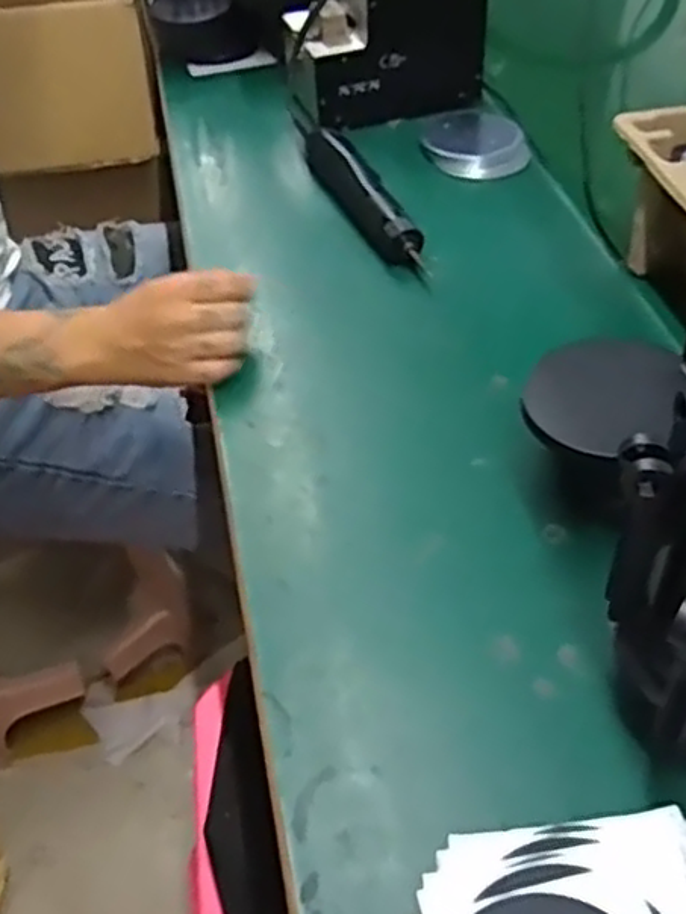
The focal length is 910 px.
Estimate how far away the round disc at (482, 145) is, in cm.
89.4
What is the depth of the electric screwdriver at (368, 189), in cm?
82.1
